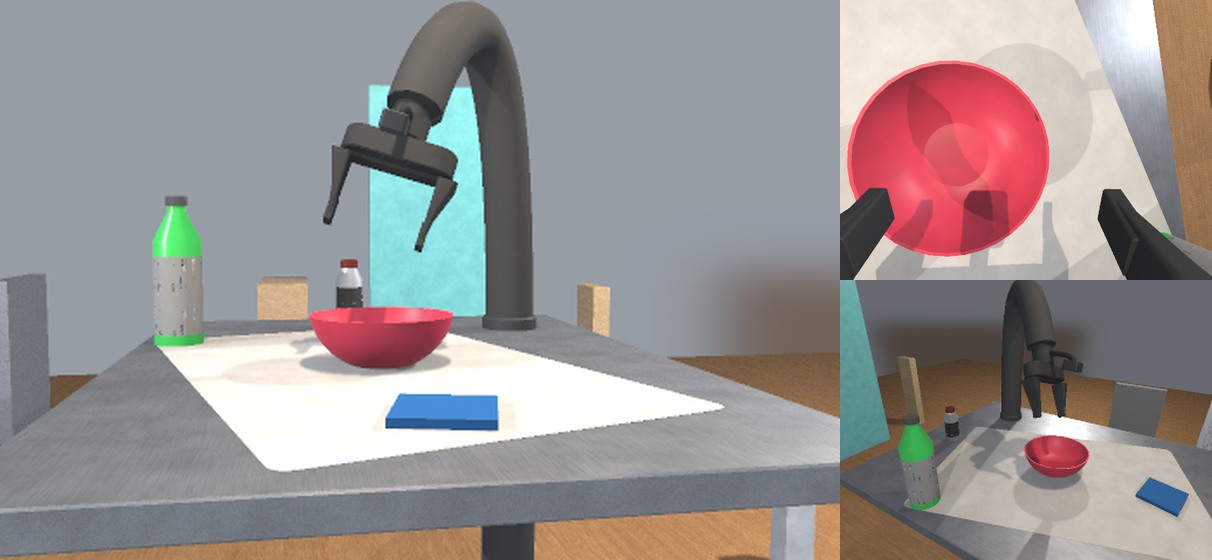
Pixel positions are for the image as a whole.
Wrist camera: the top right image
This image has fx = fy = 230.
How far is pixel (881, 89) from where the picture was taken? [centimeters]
About 19 centimeters
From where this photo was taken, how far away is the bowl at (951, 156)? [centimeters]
About 26 centimeters
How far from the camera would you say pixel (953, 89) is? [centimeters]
About 24 centimeters
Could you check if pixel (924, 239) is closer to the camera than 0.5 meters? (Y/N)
Y
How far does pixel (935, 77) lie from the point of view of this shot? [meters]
About 0.22 meters
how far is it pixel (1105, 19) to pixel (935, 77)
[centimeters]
About 26 centimeters
